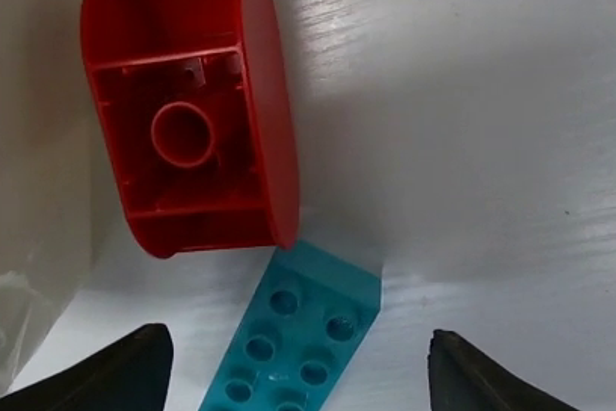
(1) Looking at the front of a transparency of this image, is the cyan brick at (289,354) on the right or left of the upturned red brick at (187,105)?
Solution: right
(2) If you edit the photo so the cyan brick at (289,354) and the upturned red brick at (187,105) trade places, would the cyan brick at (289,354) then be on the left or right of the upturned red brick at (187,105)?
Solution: left
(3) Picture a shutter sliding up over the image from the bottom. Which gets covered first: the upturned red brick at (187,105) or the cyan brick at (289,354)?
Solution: the cyan brick
